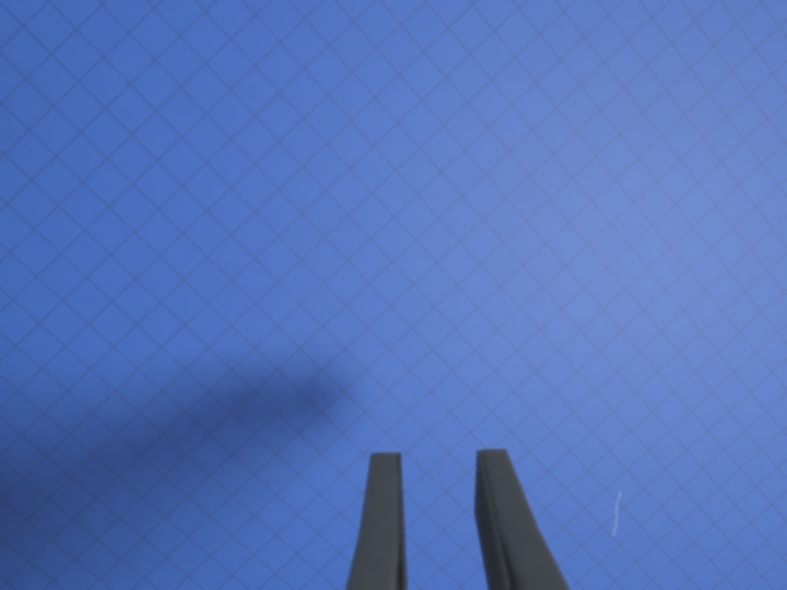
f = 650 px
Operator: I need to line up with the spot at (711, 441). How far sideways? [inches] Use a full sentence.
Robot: For the fingers to line up with the spot at (711, 441), the hand should shift 4 in right.
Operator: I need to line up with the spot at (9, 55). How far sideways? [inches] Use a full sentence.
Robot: For the fingers to line up with the spot at (9, 55), the hand should shift 4 in left.
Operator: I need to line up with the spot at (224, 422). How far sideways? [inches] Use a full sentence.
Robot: For the fingers to line up with the spot at (224, 422), the hand should shift 2 in left.
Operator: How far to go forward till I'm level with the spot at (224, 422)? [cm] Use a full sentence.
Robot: In the pointing direction, the distance still to close between the jaws and the spot at (224, 422) is 5 cm.
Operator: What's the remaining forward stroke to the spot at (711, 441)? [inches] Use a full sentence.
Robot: Measured along the approach axis, the fingertips are short of the spot at (711, 441) by 2 in.
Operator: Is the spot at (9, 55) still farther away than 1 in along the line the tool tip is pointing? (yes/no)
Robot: Yes
